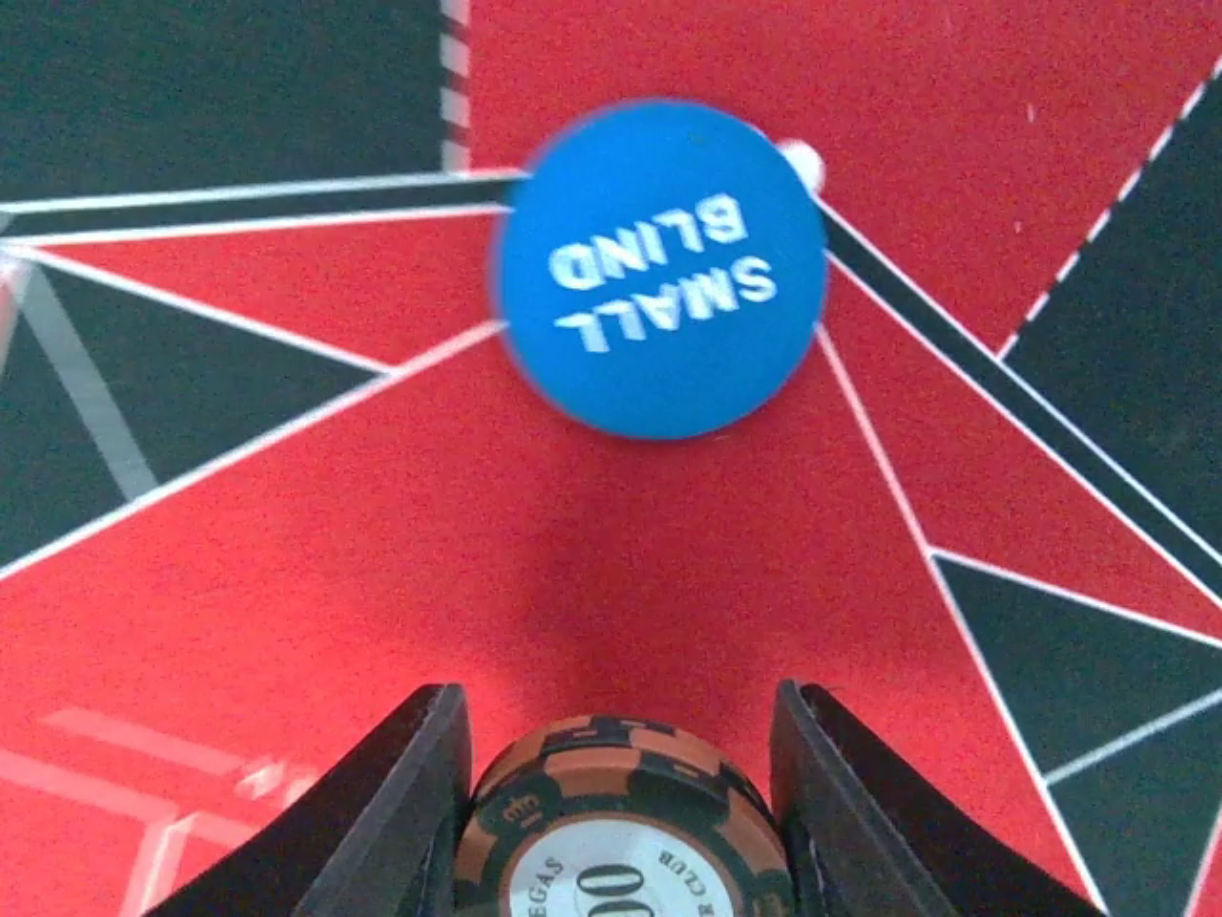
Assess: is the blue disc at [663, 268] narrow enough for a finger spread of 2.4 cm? Nope
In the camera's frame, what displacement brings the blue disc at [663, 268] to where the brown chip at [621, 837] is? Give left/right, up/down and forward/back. Left by 0.7 cm, down by 6.9 cm and back by 2.8 cm
